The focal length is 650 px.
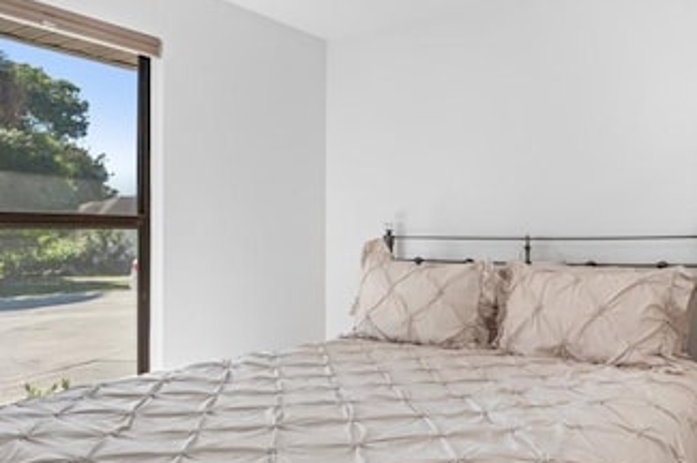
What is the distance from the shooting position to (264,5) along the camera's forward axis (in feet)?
12.0

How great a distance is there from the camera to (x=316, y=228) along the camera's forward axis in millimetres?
4121

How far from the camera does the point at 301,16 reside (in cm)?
378

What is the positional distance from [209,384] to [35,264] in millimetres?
1316

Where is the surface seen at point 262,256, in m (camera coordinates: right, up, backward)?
(-0.47, -0.14, -3.80)

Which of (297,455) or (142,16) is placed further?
(142,16)

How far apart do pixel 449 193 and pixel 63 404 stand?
7.25ft

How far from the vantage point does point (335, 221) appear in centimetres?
411

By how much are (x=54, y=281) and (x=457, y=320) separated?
1822 mm

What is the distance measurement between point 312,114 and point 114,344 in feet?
5.72

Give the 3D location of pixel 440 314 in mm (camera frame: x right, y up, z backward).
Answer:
(421, -371, -2876)

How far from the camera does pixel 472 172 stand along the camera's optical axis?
3.45 meters

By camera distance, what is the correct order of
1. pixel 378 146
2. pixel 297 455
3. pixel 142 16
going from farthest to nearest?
pixel 378 146 > pixel 142 16 > pixel 297 455

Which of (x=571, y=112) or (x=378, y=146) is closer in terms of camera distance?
(x=571, y=112)

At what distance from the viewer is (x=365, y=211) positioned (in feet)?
13.0

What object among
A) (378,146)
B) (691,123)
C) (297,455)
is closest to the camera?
(297,455)

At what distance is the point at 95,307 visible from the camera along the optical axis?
3.27 metres

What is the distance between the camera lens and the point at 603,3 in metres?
2.97

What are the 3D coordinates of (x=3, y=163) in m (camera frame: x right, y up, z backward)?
(-1.43, 0.28, -2.94)

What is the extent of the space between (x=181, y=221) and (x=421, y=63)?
1.58 meters

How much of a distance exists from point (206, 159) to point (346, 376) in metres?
1.70

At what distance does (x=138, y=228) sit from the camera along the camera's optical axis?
3.38 metres

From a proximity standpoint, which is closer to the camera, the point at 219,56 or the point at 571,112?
the point at 571,112
